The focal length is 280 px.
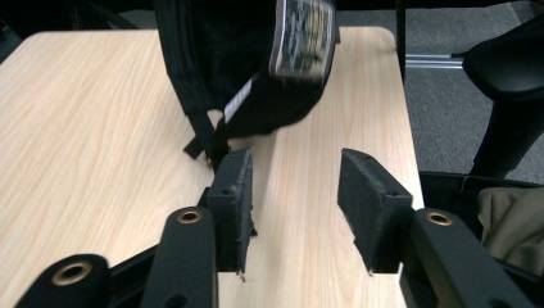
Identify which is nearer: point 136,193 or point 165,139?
point 136,193

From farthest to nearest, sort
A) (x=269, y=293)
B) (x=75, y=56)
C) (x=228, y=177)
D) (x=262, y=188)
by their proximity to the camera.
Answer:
(x=75, y=56) > (x=262, y=188) > (x=269, y=293) > (x=228, y=177)

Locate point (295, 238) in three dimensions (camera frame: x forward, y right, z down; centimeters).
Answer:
(24.9, 2.1, 7.5)

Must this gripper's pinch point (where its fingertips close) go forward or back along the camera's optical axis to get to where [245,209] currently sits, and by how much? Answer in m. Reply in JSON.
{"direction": "back", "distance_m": 0.028}

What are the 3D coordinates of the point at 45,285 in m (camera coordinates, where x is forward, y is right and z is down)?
(0.049, -0.040, 0.023)

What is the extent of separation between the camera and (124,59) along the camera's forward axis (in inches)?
16.34

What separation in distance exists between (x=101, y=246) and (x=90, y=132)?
153mm

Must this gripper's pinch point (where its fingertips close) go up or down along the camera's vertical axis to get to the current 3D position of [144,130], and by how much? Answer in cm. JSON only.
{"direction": "up", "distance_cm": 3.6}

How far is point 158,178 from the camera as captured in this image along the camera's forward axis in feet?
0.967

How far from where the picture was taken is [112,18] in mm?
1241

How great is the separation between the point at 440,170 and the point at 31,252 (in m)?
1.135

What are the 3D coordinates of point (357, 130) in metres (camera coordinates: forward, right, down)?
(0.305, 0.093, -0.026)

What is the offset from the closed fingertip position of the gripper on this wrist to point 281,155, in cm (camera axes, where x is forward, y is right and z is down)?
(18.3, 0.0, -0.6)

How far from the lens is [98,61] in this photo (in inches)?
16.54

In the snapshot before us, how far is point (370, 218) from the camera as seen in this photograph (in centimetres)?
8.0

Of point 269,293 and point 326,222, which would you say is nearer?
point 269,293

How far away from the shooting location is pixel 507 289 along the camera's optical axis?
0.049 metres

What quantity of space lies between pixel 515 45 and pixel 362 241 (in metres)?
0.381

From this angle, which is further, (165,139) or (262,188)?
(165,139)

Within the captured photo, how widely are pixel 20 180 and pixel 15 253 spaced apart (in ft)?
0.294

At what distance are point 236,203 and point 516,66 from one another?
38.6 centimetres

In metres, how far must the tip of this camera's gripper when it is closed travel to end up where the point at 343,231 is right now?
0.157

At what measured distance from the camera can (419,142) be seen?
42.71 inches

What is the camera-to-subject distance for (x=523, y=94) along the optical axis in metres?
0.301

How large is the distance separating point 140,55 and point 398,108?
0.369 m

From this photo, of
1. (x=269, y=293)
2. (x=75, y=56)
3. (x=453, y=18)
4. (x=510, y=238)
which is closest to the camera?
(x=269, y=293)

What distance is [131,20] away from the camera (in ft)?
5.396
